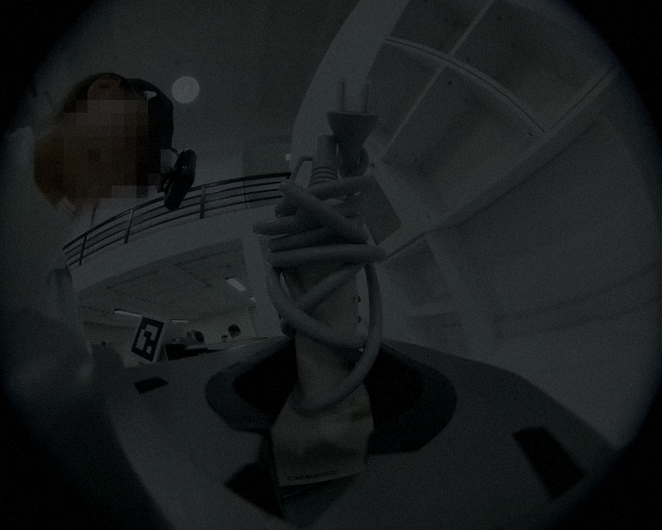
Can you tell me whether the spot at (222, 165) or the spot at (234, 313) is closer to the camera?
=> spot at (222, 165)
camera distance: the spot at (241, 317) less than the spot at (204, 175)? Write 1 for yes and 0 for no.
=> 0
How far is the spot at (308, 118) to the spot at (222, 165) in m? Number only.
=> 2.19
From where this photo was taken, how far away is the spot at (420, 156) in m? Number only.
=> 0.54
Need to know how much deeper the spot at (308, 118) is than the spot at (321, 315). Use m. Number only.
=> 1.27
